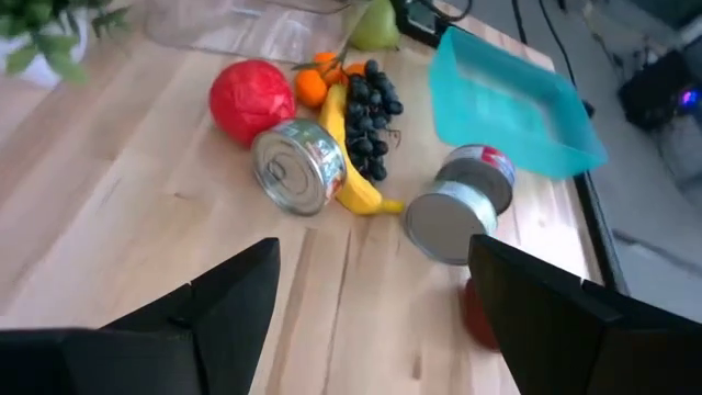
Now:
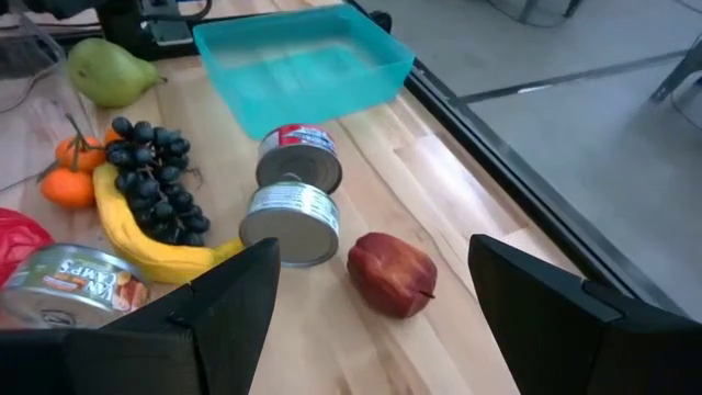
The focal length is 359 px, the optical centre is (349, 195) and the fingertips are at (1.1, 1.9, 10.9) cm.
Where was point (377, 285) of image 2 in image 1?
[478, 311]
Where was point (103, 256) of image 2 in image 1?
[338, 152]
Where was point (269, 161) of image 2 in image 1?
[459, 164]
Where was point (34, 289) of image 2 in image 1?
[297, 144]
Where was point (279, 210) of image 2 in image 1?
[463, 204]
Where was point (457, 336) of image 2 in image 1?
out of view
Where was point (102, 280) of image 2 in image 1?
[332, 168]
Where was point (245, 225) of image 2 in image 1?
[421, 198]
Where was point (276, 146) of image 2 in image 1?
[478, 158]
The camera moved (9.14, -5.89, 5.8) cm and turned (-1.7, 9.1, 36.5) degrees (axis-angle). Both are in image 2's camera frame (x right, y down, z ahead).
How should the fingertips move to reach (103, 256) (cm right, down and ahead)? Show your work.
Same point in image 1: (338, 152)
Lens distortion: small
With the camera's turn undone = (338, 152) rotated by (1.7, -9.1, -36.5) degrees = (256, 174)
Shift in x = 256 − 103 = 153 px
Pixels from centre = 256 − 349 = -93 px
Depth = (focal length × move right − pixels from centre × move ahead) / shift = (359 × 9.14 − (-93) × 5.8) / 153 = (3281.26 − (-539.4)) / 153 = 3820.66 / 153 = 25.0 cm
Right of the camera ≈ -17.3 cm
Down from the camera ≈ 4.3 cm
From the fingertips = (right, down, depth) − fingertips = (-17.3, 4.3, 25.0) − (1.1, 1.9, 10.9) = (-18.4, 2.4, 14.1) cm
Is that point where the fingertips would close? no
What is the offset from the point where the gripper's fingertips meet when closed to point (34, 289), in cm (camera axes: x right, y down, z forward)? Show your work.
Same point in image 1: (297, 144)
Lens distortion: small
With the camera's turn undone = (297, 144) rotated by (1.7, -9.1, -36.5) degrees = (216, 192)
Shift in x = 216 − 34 = 182 px
Pixels from centre = 216 − 349 = -133 px
Depth = (focal length × move right − pixels from centre × move ahead) / shift = (359 × 9.14 − (-133) × 5.8) / 182 = (3281.26 − (-771.4)) / 182 = 4052.66 / 182 = 22.3 cm
Right of the camera ≈ -19.8 cm
Down from the camera ≈ 5.9 cm
From the fingertips = (right, down, depth) − fingertips = (-19.8, 5.9, 22.3) − (1.1, 1.9, 10.9) = (-20.9, 4.0, 11.4) cm
Is that point where the fingertips would close? no
